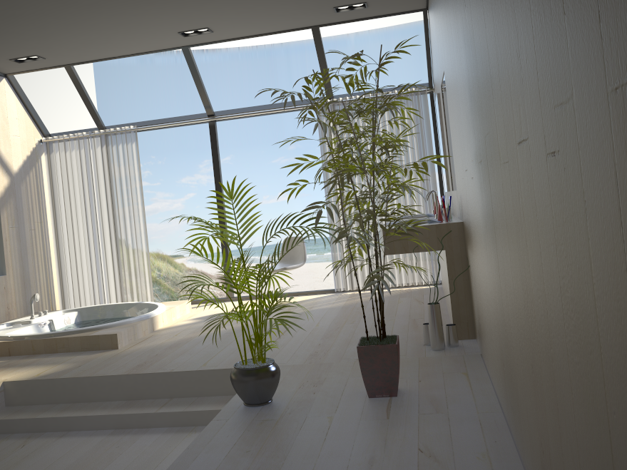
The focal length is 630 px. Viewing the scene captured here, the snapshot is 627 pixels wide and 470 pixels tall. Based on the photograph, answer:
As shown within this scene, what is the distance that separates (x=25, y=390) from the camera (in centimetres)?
433

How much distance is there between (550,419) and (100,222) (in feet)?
21.3

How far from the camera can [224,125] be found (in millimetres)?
17132

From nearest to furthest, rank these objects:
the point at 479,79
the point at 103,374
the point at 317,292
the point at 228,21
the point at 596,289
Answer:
1. the point at 596,289
2. the point at 479,79
3. the point at 103,374
4. the point at 228,21
5. the point at 317,292

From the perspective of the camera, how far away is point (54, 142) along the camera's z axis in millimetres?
7294

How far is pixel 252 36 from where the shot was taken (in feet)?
20.6

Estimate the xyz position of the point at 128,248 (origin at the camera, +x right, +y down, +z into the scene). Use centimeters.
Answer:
(-212, 15, 720)

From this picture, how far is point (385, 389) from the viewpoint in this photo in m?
3.17

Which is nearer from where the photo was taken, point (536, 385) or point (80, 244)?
point (536, 385)

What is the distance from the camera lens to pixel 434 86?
6.36 meters

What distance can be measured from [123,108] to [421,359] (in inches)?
560

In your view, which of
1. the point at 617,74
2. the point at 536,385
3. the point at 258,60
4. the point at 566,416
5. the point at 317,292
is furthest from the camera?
the point at 258,60

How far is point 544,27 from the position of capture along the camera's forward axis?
1.16 m

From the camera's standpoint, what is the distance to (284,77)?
56.4ft

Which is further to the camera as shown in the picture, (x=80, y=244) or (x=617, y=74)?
(x=80, y=244)

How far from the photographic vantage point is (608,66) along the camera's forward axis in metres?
0.82

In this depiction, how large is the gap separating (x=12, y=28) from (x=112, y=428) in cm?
351

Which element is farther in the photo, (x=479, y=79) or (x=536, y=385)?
(x=479, y=79)

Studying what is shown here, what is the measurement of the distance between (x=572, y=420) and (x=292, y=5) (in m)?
4.83

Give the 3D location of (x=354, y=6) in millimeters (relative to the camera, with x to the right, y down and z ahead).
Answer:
(384, -2116, 5752)

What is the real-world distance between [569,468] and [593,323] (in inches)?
20.7

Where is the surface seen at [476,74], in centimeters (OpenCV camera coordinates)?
(62, -62, 241)

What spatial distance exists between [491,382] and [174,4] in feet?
12.6
